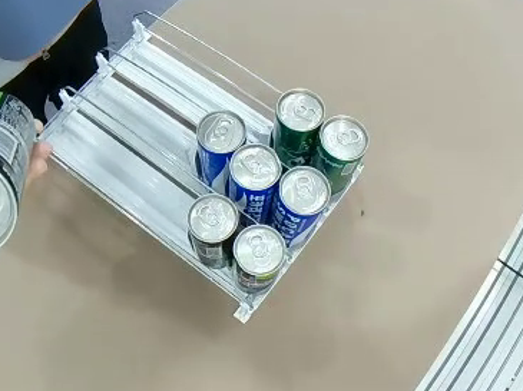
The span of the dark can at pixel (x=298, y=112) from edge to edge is 1.8 in.
